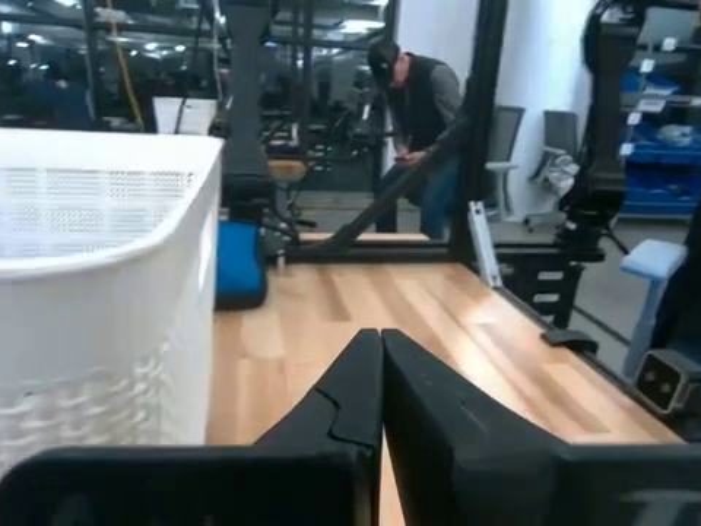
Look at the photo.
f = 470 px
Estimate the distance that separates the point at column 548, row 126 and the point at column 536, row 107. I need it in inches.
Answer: About 7.6 inches.
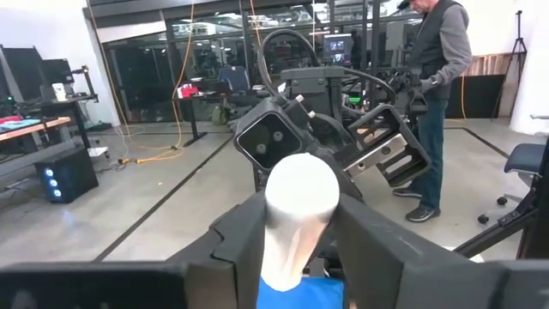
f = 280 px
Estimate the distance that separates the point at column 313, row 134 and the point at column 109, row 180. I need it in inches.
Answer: About 156.2 inches.
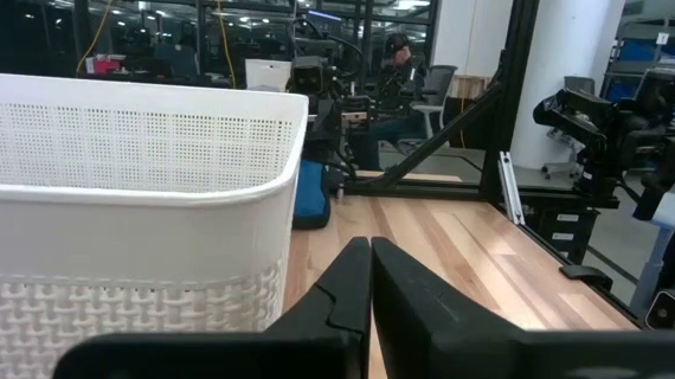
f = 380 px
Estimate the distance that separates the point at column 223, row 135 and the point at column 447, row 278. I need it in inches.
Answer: About 12.9 inches.
